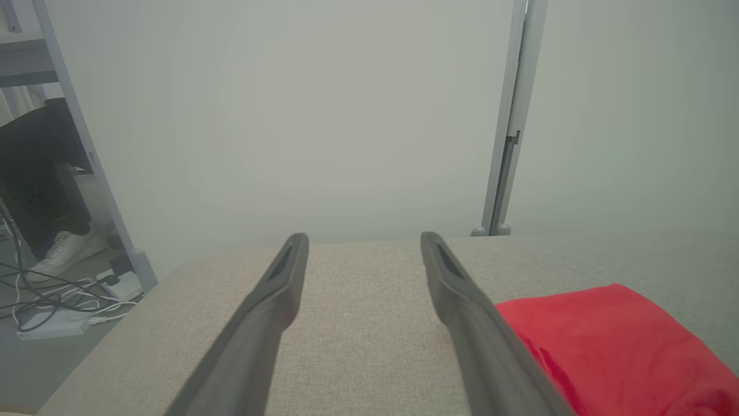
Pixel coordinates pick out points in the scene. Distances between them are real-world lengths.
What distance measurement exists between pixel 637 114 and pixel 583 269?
0.60 metres

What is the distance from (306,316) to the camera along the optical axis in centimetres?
33.0

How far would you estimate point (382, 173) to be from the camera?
72.4cm

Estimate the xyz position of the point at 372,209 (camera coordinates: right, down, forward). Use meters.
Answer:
(0.007, -0.028, 0.762)

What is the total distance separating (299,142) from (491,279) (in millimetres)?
525

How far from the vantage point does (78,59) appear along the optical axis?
1.843 feet

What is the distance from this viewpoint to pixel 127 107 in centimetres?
61.0

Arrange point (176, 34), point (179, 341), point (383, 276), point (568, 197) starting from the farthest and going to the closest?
point (568, 197) → point (176, 34) → point (383, 276) → point (179, 341)

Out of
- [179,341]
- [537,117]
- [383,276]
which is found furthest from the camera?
[537,117]

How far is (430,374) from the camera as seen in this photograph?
0.26m

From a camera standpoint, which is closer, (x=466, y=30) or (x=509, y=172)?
(x=466, y=30)

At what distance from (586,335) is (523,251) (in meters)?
0.21

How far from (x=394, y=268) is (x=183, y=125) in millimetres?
597

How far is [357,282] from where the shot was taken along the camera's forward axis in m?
0.39

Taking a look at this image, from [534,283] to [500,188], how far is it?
0.47 meters

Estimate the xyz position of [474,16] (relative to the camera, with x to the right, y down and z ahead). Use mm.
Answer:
(232, -450, 605)

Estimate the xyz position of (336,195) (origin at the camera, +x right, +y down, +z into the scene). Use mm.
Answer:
(-87, -65, 739)

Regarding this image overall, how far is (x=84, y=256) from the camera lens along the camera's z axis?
1.06m

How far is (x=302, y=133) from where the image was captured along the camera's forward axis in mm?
671

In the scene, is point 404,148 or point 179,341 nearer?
point 179,341

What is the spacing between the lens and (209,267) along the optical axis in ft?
1.49

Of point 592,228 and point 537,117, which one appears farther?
point 592,228

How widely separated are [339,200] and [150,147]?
0.47 m
